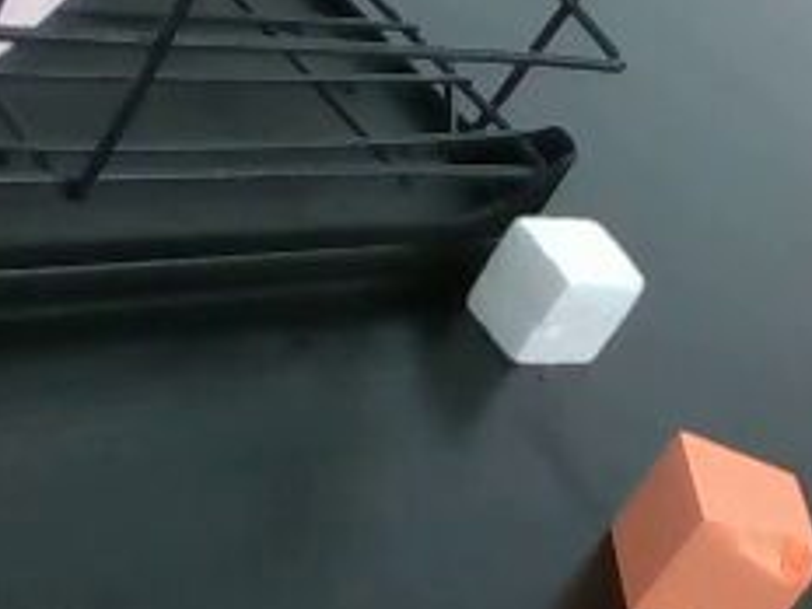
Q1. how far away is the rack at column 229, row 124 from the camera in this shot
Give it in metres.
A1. Close to 0.626 metres.

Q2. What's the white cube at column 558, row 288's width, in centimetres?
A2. That'd be about 4.7 centimetres.

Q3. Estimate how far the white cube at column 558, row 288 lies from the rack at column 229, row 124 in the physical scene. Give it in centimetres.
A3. About 11.1 centimetres, straight-line.

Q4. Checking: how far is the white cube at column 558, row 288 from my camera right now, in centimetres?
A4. Maybe 59.9 centimetres.

